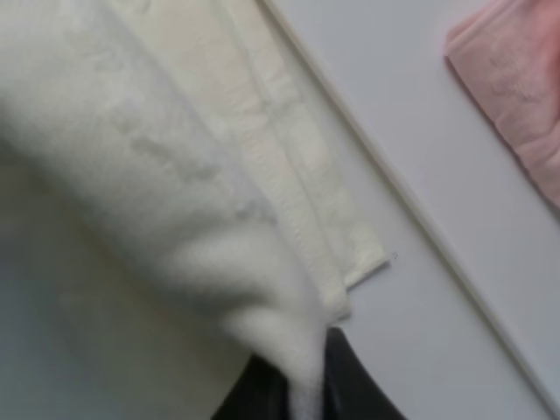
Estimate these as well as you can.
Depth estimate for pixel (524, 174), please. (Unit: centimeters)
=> 26.8 centimeters
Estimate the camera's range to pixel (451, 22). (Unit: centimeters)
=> 25.6 centimeters
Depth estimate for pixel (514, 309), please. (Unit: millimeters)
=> 264 millimeters
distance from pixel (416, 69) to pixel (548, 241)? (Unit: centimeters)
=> 11.0 centimeters
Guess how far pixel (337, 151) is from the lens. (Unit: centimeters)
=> 23.4 centimeters
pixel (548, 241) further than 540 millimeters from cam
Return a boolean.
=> False
